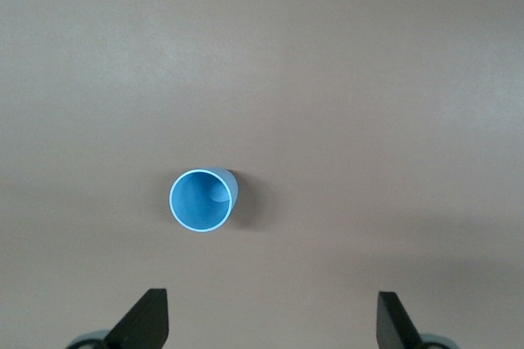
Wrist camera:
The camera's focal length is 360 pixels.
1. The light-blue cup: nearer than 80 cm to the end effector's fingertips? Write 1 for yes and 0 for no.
1
